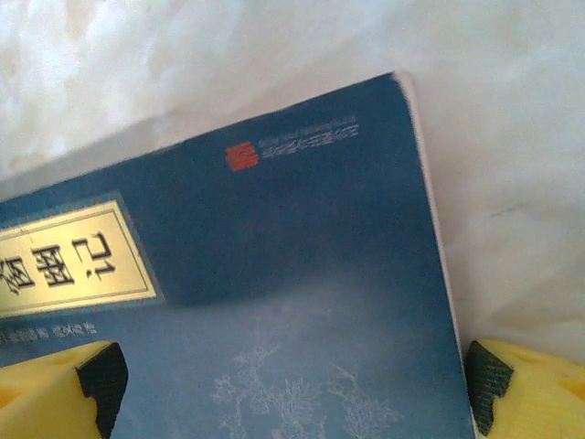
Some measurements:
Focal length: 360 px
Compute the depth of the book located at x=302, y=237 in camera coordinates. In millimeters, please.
87 millimeters
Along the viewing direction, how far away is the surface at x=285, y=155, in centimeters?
8.1 centimeters
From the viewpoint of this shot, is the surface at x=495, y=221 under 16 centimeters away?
Yes
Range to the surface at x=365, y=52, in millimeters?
80 millimeters
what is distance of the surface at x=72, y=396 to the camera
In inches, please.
2.9 inches
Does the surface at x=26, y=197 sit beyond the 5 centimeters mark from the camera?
Yes
